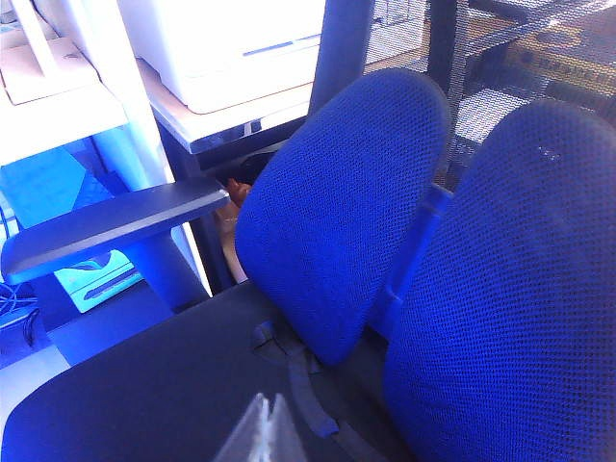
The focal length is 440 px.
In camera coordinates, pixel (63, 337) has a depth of 26.5 inches.
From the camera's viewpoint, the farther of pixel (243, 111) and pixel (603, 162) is pixel (243, 111).
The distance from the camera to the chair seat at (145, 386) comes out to 20.9 inches.
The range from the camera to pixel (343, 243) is 16.8 inches.
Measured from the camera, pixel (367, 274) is 16.5 inches away.
